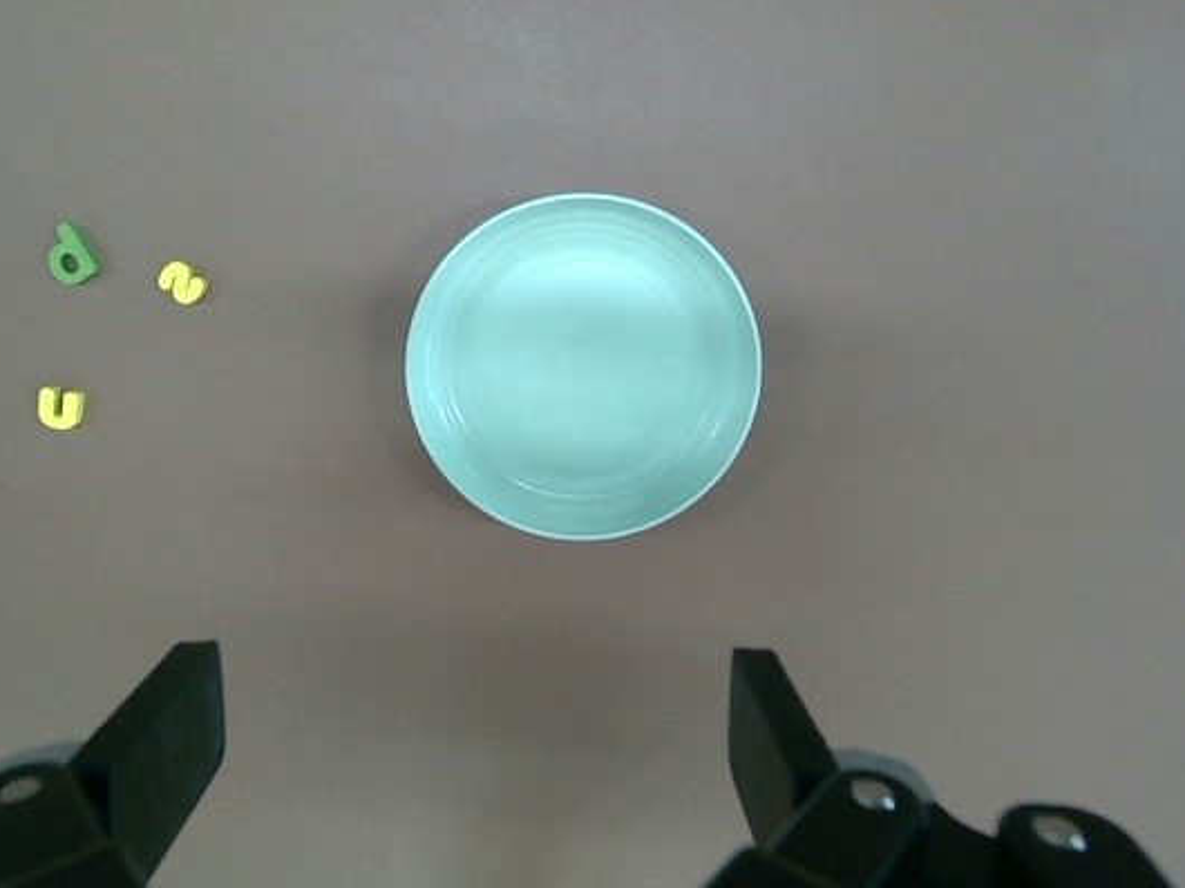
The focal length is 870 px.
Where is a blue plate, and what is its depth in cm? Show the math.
Pixel: (584, 341)
Endpoints: (408, 367), (759, 367)
Span in the image = 759 - 408 = 351 px
True span ≈ 19.6 cm
Distance from the camera = focal length · true span / span in the image = 870 · 19.6 / 351 = 48.6 cm
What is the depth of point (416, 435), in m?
0.517
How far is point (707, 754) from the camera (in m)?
0.553
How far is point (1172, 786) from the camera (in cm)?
54.9
